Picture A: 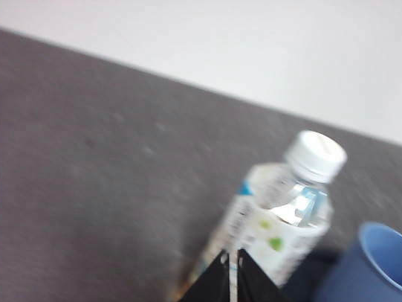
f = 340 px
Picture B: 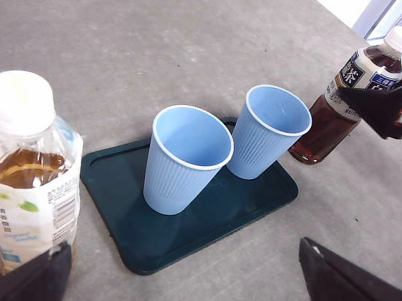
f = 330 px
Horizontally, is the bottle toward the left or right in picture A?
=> Right
